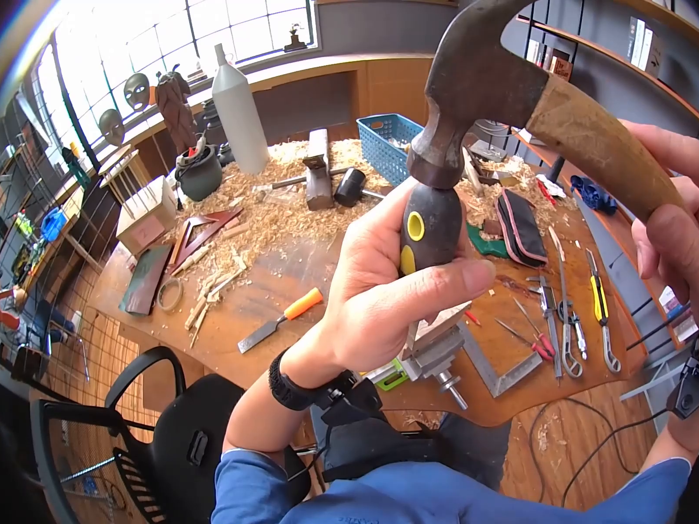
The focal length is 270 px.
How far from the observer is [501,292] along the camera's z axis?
493 millimetres

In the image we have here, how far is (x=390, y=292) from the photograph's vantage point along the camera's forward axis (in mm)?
125

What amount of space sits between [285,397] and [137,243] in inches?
31.14

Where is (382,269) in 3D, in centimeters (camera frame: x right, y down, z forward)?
(1.7, 0.4, 14.2)

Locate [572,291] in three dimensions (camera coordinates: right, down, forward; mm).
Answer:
(534, 68, 477)

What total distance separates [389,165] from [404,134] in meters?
0.183

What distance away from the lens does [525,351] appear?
409 mm

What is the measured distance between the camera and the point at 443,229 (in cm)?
11.1

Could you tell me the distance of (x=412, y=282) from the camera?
0.401 feet

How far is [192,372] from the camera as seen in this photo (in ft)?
2.131

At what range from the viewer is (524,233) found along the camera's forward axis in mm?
494

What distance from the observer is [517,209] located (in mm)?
534

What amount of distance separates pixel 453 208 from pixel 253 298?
51.3cm

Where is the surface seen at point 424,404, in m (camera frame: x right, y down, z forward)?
(0.119, 0.236, 0.385)

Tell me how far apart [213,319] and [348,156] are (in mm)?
563

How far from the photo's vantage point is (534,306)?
462 mm

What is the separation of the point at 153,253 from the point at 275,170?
461 millimetres

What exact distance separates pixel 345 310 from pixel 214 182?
789mm
